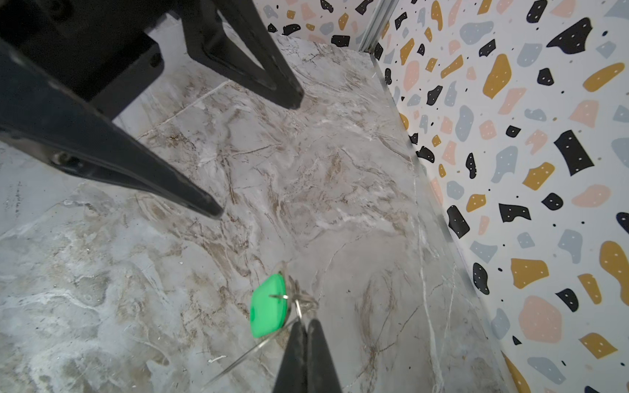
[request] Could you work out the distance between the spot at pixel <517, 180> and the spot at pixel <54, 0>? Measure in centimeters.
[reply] 52cm
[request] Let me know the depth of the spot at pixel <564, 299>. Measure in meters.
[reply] 0.35m
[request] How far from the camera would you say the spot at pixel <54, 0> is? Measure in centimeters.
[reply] 7cm
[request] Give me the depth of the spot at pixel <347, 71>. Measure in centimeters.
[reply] 62cm
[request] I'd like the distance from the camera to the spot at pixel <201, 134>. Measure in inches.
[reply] 16in
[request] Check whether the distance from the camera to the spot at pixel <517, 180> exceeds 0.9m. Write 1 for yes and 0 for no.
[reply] 0
